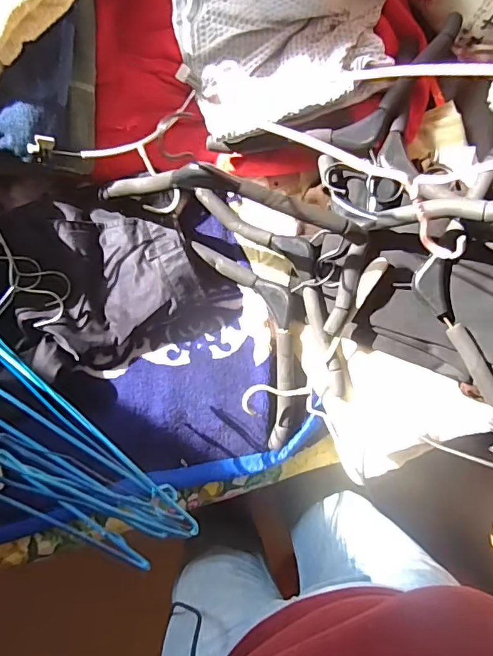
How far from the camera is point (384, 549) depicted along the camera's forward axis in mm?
620

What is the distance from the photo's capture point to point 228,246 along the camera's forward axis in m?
0.74

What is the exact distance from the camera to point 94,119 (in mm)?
691

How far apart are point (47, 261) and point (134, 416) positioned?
26.6cm

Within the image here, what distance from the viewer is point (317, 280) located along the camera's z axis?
0.70 metres

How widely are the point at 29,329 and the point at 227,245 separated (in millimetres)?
310

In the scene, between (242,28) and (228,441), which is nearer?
(242,28)

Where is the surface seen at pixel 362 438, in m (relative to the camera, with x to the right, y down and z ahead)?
(0.180, 0.170, 0.749)

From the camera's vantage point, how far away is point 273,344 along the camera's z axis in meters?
0.73

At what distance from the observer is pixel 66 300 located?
2.355ft

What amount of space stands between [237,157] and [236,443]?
1.415ft

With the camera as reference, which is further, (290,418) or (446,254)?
(290,418)

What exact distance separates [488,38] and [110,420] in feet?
2.53

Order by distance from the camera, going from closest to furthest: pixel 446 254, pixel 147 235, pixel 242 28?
pixel 446 254, pixel 242 28, pixel 147 235

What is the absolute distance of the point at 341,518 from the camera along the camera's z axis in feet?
2.36

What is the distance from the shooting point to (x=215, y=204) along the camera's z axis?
0.73m

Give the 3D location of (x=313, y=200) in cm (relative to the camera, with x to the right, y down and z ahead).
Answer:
(9.9, -18.8, 70.5)

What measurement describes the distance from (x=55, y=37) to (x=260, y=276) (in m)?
0.41

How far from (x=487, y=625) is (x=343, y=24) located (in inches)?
27.24

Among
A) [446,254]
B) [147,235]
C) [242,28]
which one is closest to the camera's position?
[446,254]

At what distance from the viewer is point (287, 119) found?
0.64 meters

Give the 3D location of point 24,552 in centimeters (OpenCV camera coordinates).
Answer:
(-33.8, 34.4, 78.1)

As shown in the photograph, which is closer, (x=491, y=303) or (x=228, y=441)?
(x=491, y=303)
